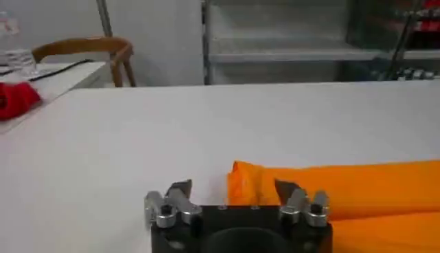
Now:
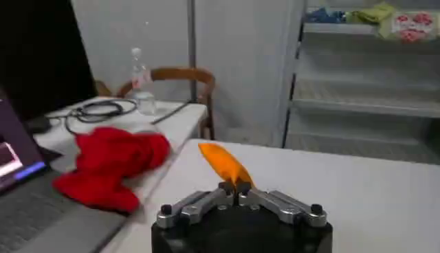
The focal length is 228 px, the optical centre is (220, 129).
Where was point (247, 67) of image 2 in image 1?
[168, 32]
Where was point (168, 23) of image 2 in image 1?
out of view
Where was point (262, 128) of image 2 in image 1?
hidden
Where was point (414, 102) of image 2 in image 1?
[320, 49]
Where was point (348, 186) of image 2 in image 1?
[236, 106]
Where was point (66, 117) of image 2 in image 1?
out of view
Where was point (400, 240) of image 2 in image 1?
[271, 137]
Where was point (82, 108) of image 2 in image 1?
out of view
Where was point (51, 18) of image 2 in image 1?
out of view
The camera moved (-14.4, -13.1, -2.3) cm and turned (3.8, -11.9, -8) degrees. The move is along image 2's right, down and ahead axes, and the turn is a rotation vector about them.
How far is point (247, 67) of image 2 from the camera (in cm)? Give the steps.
Match in image 1: (168, 32)
Lens distortion: small
With the camera's turn undone = (168, 32) rotated by (-3.8, 11.9, 8) degrees = (229, 48)
Parallax in y = 48 - 67 = -19 px
Pixels from centre = 48 - 129 = -81 px
Depth = (focal length * move down - pixels from centre * move ahead) / parallax = (228 * (-13.1) - (-81) * (-2.3)) / (-19) = (-2986.8 - 186.3) / (-19) = -3173.1 / (-19) = 167.0 cm
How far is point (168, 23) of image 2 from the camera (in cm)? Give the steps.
Match in image 1: out of view, so can't triangulate
Estimated depth ~ 172.3 cm
